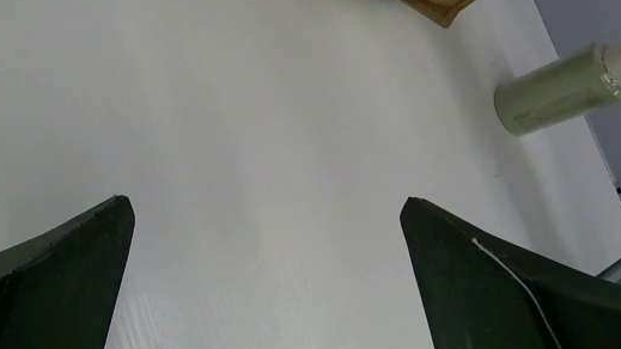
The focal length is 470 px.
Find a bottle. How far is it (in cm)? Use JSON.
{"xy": [600, 78], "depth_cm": 47.5}
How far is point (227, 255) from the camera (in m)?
0.337
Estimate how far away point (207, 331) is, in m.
0.313
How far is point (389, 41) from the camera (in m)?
0.503
